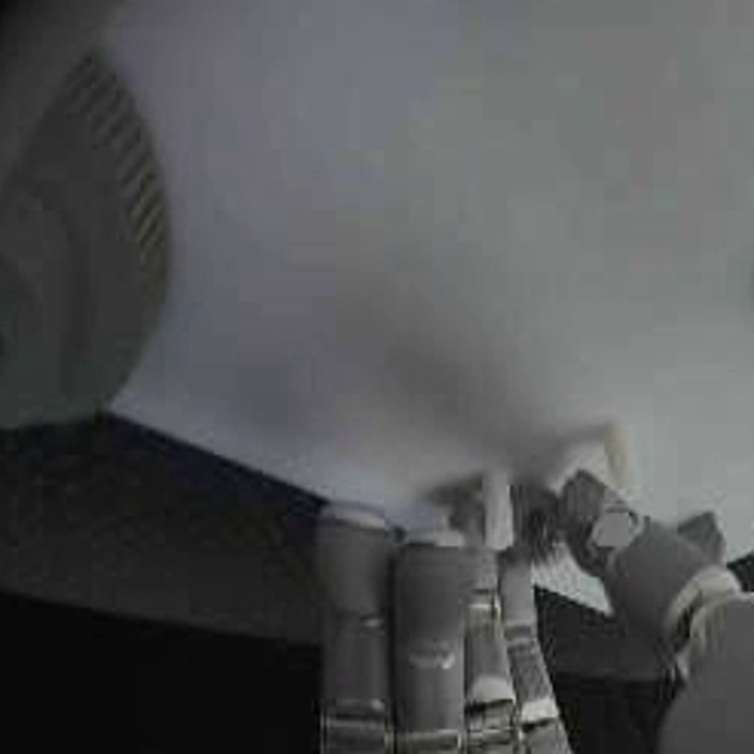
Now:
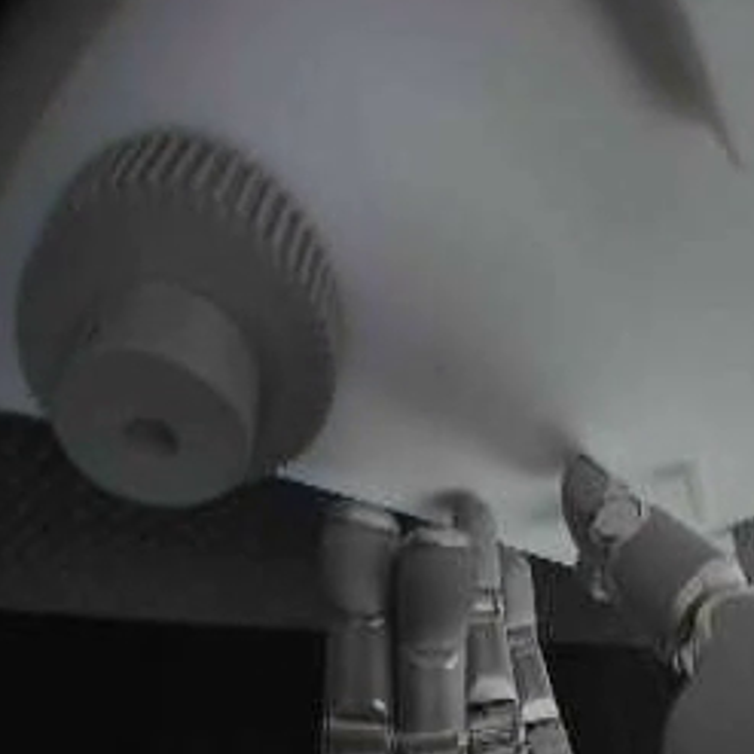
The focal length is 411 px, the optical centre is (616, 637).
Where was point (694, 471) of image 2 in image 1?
[616, 435]
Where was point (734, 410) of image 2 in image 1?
[657, 348]
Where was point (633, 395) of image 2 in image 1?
[524, 317]
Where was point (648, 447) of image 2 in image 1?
[556, 397]
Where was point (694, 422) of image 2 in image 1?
[609, 364]
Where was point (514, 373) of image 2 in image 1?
[371, 282]
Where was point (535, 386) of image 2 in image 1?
[399, 300]
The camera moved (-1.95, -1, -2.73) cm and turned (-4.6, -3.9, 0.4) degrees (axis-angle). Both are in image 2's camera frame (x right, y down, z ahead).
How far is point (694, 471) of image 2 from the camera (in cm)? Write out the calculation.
Same point in image 1: (616, 435)
Lens distortion: too large to triangulate
Depth by eye ~ 13.4 cm
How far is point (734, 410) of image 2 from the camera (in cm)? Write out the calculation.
Same point in image 1: (657, 348)
Lens distortion: too large to triangulate
Depth by eye ~ 11.4 cm
